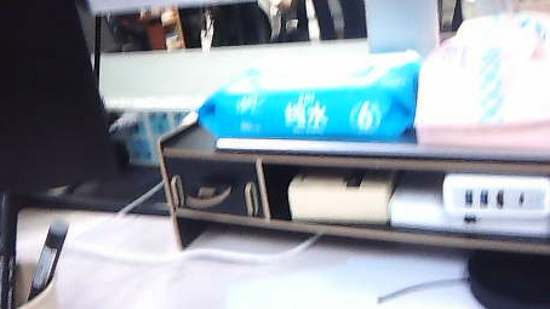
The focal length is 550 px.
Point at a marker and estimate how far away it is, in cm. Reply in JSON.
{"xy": [58, 232], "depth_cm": 33.6}
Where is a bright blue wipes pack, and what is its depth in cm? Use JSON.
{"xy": [359, 99], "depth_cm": 44.5}
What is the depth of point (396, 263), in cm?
48.7
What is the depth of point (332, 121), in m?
0.455
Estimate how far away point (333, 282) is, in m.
0.471
